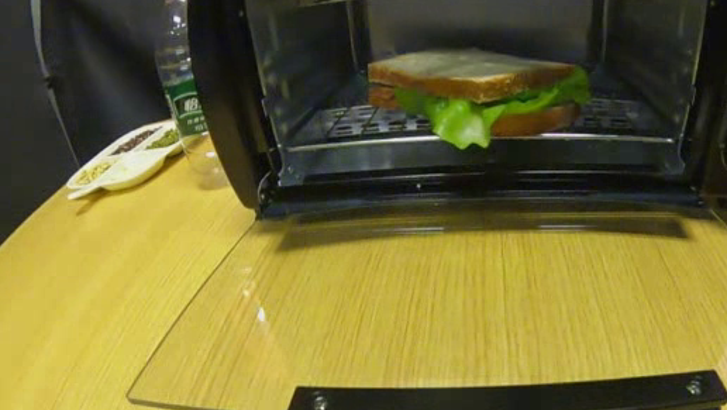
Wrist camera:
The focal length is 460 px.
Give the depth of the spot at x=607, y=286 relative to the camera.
20 centimetres
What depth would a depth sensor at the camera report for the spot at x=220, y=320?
24 centimetres
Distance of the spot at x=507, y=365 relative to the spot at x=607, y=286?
8 centimetres
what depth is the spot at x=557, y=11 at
37 centimetres
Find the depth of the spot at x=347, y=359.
19 centimetres
